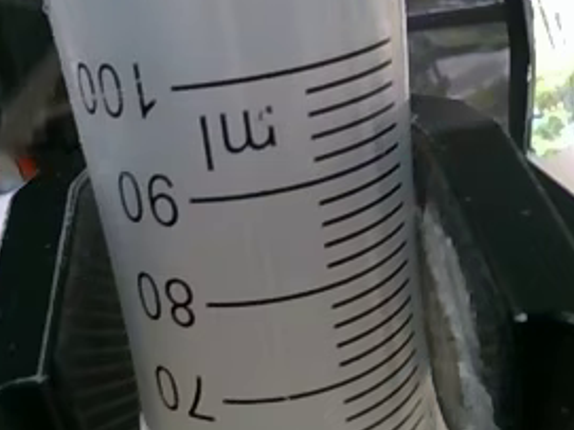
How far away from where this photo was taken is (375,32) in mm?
75

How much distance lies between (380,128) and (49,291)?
0.108 ft

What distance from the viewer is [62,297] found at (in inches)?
2.67

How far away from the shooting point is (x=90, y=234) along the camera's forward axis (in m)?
0.078

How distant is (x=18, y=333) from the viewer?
6.4cm

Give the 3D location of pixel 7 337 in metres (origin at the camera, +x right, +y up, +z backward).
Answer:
(-0.022, -0.010, -0.064)

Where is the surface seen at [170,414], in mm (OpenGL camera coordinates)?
(-12, -20, -86)

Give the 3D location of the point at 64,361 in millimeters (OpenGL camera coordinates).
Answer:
(-17, -11, -63)

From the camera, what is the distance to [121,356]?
81mm

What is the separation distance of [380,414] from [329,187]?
26 mm

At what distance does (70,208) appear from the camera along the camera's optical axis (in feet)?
0.253

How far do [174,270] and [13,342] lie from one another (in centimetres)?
1.8

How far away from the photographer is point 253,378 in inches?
3.21

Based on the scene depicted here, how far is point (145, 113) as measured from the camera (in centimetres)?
7.2

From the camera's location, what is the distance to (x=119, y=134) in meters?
0.074

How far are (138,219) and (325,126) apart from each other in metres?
0.019
